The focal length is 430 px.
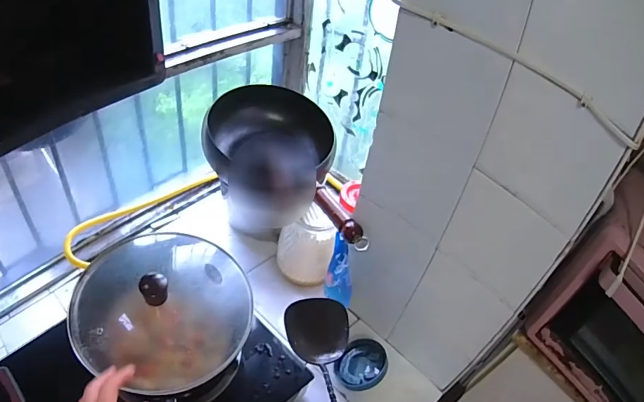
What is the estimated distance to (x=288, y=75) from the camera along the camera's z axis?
3.283ft

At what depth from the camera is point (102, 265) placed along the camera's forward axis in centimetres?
55.5

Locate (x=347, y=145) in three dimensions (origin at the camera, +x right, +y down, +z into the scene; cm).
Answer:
(6.6, -13.3, 104.2)

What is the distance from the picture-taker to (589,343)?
0.631 m

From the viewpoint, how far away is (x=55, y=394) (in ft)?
2.018

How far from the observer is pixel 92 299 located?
527mm

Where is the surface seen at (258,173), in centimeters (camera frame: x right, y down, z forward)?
(-12.7, -5.7, 87.6)

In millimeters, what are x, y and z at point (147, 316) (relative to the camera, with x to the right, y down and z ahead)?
(-247, 163, 562)

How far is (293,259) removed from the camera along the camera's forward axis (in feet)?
2.672

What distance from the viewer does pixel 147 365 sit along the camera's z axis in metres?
0.547

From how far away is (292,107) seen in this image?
34.93 inches

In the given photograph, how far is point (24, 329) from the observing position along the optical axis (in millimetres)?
656
